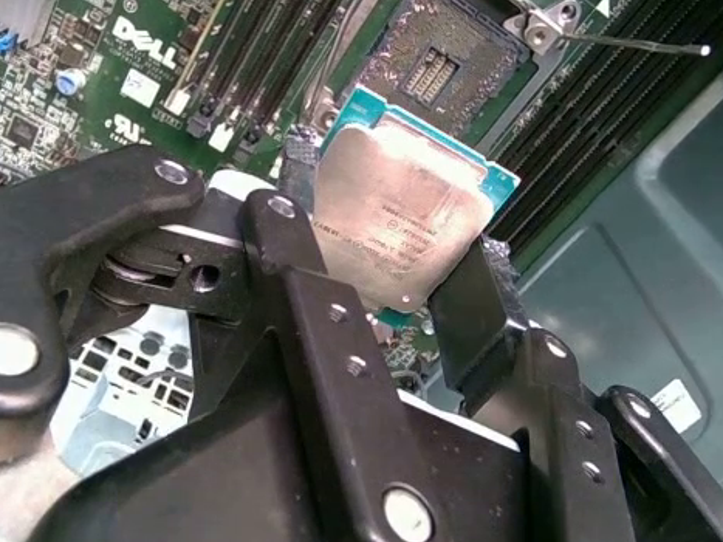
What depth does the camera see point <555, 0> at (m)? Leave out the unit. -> 0.225
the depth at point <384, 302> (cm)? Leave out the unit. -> 15.8
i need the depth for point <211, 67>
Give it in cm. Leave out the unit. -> 23.3
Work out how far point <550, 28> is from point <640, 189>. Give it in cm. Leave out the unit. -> 7.4
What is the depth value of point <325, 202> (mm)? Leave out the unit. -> 141
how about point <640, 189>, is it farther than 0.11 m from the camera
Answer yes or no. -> yes
